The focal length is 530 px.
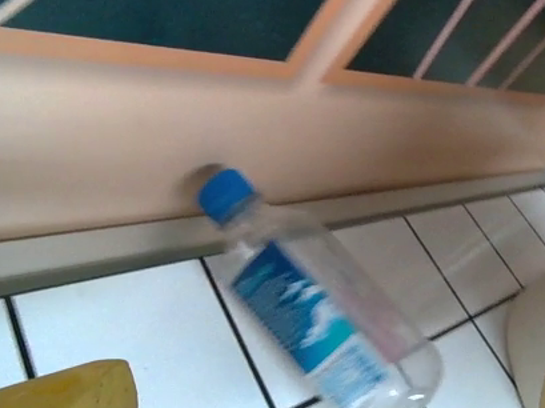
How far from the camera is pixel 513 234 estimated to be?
517mm

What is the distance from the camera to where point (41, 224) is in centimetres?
28.1

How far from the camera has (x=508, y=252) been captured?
1.607ft

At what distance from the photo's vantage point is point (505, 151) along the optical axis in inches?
22.32

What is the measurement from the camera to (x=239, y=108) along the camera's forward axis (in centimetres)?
28.1

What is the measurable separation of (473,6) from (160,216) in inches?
8.92

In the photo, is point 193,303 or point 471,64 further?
point 471,64

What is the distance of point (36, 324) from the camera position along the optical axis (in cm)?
24.5

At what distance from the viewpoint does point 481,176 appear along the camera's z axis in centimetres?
60.1

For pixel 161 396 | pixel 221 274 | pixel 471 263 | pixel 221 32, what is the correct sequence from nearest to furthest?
pixel 221 32 → pixel 161 396 → pixel 221 274 → pixel 471 263

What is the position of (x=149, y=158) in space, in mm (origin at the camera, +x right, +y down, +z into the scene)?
(-62, -24, 280)

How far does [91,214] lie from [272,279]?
0.343 feet

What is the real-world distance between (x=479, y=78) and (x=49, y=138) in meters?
0.300

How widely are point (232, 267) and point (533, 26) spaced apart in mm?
270

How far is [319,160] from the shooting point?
371 mm

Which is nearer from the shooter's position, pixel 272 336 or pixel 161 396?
pixel 161 396

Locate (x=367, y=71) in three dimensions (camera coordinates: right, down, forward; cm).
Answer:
(5.6, -7.9, 30.8)
